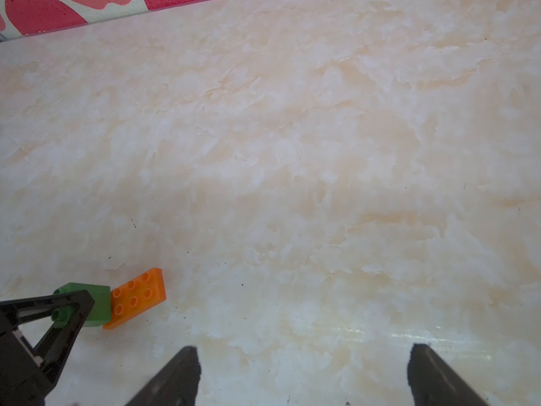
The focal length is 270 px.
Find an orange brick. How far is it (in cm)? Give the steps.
Position in the image: (139, 294)
Edges: (124, 284), (140, 313)
Apparent size = √((140 - 124)² + (313 - 284)²) = 33 px
Real size ≈ 3.3 cm
Distance = focal length · real size / apparent size = 270 · 3.3 / 33 = 27.0 cm
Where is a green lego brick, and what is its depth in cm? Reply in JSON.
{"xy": [99, 316], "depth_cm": 24.6}
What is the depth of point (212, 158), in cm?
32.0
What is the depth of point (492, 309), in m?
0.202
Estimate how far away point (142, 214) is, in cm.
31.4
